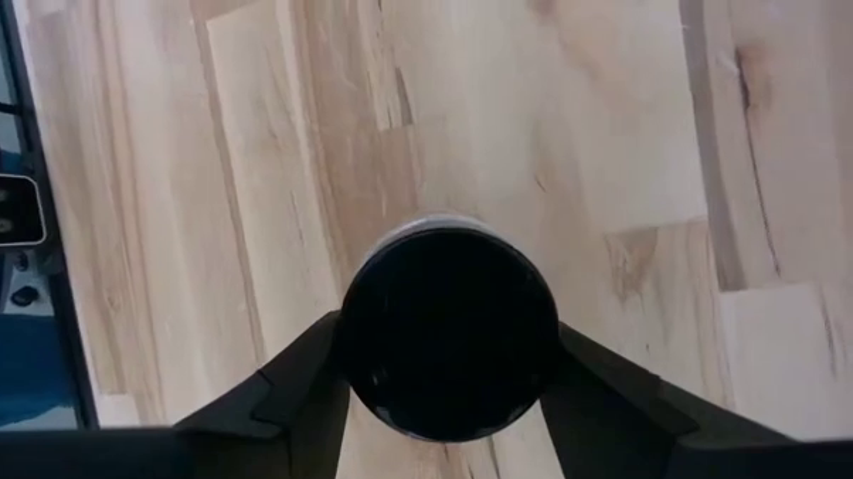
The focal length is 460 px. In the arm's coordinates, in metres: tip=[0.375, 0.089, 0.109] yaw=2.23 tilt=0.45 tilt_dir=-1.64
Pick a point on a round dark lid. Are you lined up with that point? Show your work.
Round dark lid: at (448, 340)
Where the gripper would land: (445, 338)
Offset right in the image ~ 0.005 m
Offset up in the image ~ 0.004 m
Image right, in the arm's axes = (cos(yaw), sin(yaw)) = (cos(2.23), sin(2.23)) = (-0.612, 0.790)
Image up, in the arm's axes = (-sin(yaw), cos(yaw)) = (-0.790, -0.612)
Move = offset right * image right + offset up * image up = 0.005 * (-0.612, 0.790) + 0.004 * (-0.790, -0.612) = (-0.006, 0.002) m
New position = tip + move = (0.375, 0.089) + (-0.006, 0.002) = (0.369, 0.091) m
Distance to move = sqrt((-0.006)**2 + 0.002**2) = 0.006 m
Lined up (within 0.02 m)? 0.006 < 0.02, so yes
